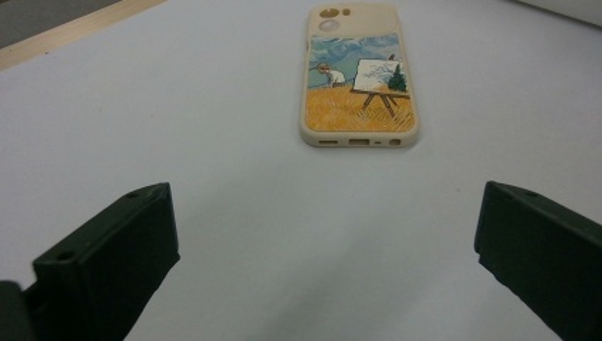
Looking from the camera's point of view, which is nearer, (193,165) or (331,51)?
(193,165)

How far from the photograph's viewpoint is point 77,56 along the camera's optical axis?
0.29 meters

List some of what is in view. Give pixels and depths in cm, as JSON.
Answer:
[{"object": "phone case", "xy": [359, 76], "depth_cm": 23.2}]

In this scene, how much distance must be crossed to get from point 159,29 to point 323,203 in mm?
257

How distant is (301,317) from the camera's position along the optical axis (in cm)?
15.0

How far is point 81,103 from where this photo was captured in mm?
249

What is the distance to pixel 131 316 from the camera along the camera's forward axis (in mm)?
66

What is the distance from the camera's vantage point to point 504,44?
26.4cm

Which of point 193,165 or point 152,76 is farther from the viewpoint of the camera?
point 152,76

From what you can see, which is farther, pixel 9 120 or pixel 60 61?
pixel 60 61

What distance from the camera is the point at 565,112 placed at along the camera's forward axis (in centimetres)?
21.6

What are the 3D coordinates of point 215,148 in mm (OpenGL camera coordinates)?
(-60, 16, -215)

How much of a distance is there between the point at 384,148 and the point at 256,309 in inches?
5.00

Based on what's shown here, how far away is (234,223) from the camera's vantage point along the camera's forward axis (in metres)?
0.18

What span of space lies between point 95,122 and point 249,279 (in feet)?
0.58

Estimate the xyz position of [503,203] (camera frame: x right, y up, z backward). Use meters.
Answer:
(0.048, -0.008, -0.072)

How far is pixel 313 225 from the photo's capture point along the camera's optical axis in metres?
0.18

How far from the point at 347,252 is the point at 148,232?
0.12m
